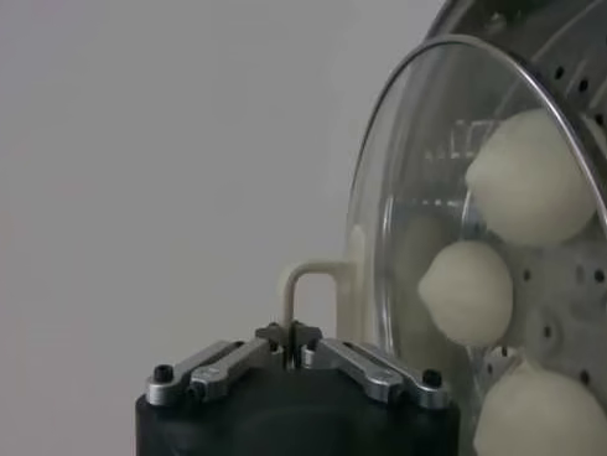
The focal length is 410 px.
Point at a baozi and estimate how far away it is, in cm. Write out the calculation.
Location: (467, 290)
Edge pixels: (434, 257), (506, 329)
Apparent size = √((506 − 434)² + (329 − 257)²) = 102 px
True size ≈ 6.6 cm
Distance = focal length × true size ÷ apparent size = 410 × 6.6 ÷ 102 = 26.5 cm
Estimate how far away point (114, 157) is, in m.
0.50
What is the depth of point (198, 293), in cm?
52.0
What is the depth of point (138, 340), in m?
0.52
